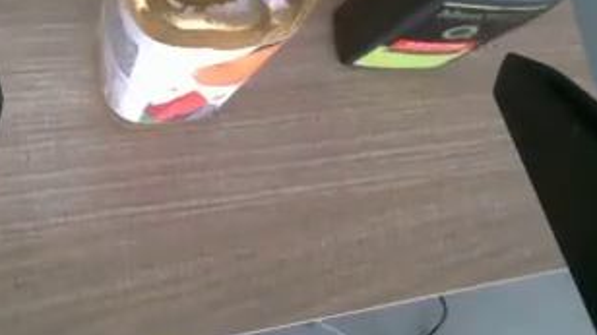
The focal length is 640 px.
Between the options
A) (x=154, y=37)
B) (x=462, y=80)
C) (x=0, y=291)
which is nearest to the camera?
(x=154, y=37)

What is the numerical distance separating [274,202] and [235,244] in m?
0.03

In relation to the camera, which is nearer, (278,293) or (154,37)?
(154,37)

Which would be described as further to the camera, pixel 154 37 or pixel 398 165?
pixel 398 165

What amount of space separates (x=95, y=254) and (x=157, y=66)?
0.12 meters

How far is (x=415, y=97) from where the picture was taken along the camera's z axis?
1.194 feet

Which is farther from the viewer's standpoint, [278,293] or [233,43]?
[278,293]

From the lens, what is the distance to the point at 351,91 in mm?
351

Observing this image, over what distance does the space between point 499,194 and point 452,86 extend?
6.5cm

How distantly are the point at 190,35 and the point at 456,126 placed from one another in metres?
0.22

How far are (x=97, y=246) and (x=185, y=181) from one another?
53 mm

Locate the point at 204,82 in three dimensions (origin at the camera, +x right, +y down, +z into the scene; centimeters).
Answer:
(-3.4, -3.0, 22.0)

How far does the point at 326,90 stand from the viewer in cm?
34.6

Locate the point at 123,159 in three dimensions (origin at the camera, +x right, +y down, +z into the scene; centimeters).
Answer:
(-8.6, -0.4, 30.2)

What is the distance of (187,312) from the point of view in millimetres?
302

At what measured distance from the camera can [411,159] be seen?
14.05 inches

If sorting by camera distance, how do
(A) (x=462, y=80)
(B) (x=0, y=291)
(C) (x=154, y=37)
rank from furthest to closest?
(A) (x=462, y=80)
(B) (x=0, y=291)
(C) (x=154, y=37)

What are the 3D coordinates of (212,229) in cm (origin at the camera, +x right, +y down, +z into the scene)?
(-4.3, 3.0, 31.3)

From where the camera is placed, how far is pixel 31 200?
11.17 inches

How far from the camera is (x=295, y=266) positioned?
1.065 feet

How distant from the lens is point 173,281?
30.2cm

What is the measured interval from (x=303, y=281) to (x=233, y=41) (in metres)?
0.17

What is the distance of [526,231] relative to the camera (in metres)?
0.38
